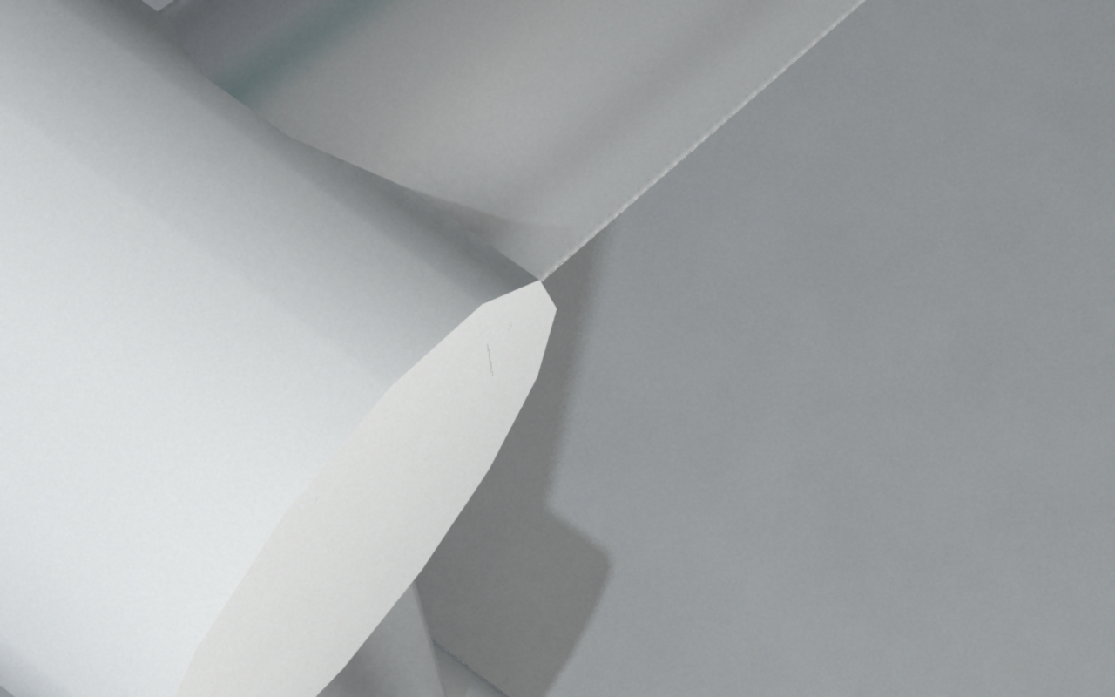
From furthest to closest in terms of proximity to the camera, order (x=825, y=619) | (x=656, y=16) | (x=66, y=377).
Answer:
(x=825, y=619), (x=656, y=16), (x=66, y=377)

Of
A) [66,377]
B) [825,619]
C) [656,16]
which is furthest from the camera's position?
[825,619]

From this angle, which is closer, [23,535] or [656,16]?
[23,535]

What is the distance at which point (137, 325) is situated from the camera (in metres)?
0.267

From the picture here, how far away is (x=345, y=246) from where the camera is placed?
0.279m

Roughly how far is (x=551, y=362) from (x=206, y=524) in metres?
0.715

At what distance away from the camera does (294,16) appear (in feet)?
1.005

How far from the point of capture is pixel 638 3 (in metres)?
0.326

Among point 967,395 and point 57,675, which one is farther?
point 967,395

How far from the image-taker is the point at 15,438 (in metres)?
0.267

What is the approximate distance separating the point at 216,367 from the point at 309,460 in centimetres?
1.8

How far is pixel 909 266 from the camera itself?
99.7cm

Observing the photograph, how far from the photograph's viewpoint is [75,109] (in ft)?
0.923

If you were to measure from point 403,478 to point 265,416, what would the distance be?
42mm

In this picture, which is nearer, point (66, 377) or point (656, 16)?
point (66, 377)

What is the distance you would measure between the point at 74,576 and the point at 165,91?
2.74 inches

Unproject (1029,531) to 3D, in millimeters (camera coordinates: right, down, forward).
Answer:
(218, 85, 950)

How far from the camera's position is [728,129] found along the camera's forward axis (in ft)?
3.350

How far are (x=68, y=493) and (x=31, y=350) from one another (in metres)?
0.019

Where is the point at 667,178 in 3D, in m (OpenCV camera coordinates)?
(0.054, -0.084, 1.011)

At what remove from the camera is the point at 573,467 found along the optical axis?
3.136 feet

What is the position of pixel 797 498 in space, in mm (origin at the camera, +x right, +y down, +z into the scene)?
(111, 70, 953)

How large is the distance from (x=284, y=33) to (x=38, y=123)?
4.3 cm
